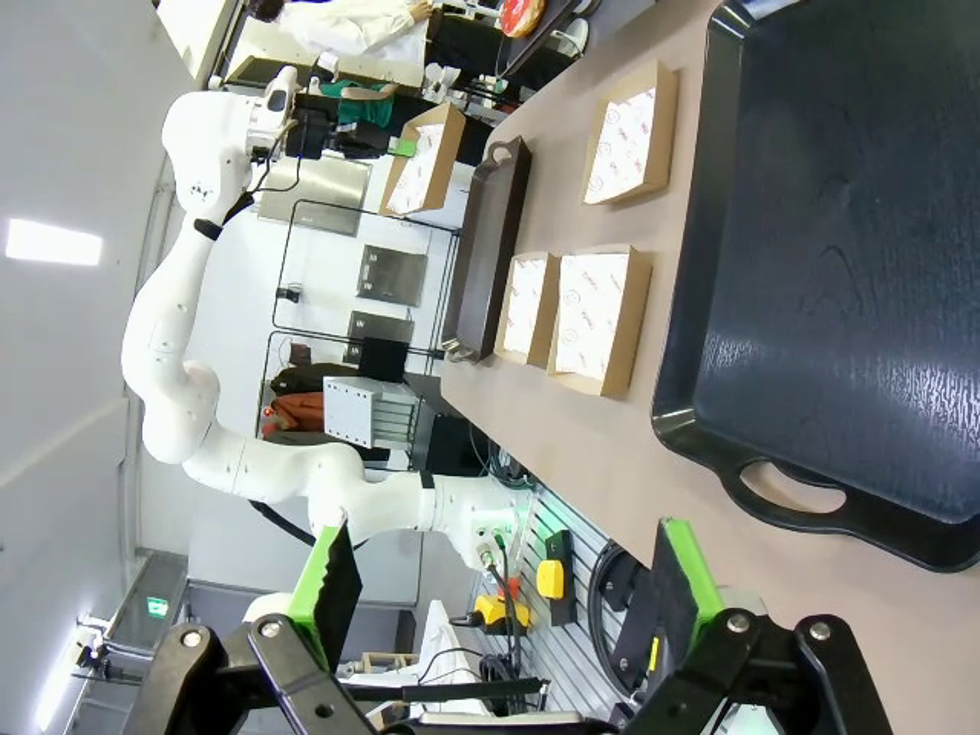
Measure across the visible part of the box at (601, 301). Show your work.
Real size ≈ 14.9 cm
Endpoints: (590, 394), (609, 246)
Size in pixels = √((609 - 590)² + (394 - 246)²) = 149 px
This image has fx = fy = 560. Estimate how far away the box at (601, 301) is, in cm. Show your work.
Depth = focal length · real size / size in pixels = 560 · 14.9 / 149 = 56.0 cm
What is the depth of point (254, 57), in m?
3.956
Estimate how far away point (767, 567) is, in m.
0.317
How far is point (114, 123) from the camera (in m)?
2.402
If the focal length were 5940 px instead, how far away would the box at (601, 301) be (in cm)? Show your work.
Depth = focal length · real size / size in pixels = 5940 · 14.9 / 149 = 594.0 cm
